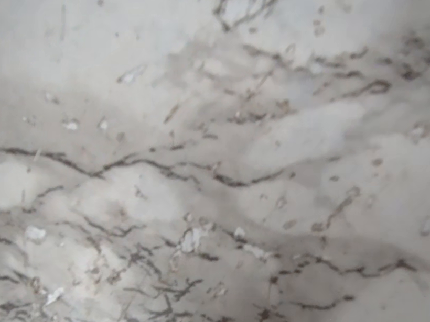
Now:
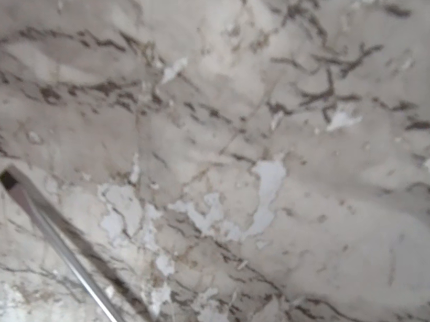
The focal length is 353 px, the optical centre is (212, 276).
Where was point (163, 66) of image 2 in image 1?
[47, 293]
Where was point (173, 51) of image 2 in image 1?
[53, 283]
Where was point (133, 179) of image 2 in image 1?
out of view
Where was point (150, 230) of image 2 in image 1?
out of view
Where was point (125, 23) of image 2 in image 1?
[17, 265]
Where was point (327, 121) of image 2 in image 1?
out of view
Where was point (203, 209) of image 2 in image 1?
out of view
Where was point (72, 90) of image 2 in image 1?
out of view
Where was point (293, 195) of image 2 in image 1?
out of view
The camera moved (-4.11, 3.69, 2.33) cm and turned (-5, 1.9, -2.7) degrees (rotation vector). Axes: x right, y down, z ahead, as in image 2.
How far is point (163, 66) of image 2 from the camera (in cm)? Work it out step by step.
In image 1: (47, 293)
Lens distortion: small, but non-square pixels can throw off triangulation
Depth by eye: about 7.8 cm
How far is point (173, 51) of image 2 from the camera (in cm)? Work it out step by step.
In image 1: (53, 283)
Lens distortion: small, but non-square pixels can throw off triangulation
Depth by eye: about 7.7 cm
